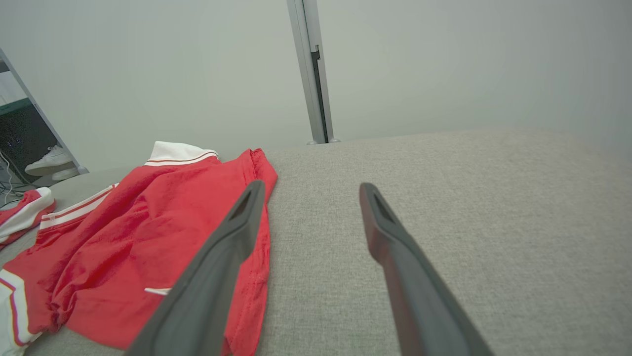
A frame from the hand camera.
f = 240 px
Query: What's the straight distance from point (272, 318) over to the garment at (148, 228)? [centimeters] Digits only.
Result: 16.2
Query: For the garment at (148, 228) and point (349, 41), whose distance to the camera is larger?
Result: point (349, 41)
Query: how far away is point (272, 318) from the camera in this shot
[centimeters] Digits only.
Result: 17.6
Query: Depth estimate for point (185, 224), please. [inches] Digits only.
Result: 9.6
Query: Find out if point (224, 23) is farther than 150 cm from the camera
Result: no
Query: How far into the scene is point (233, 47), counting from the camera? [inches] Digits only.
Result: 24.1
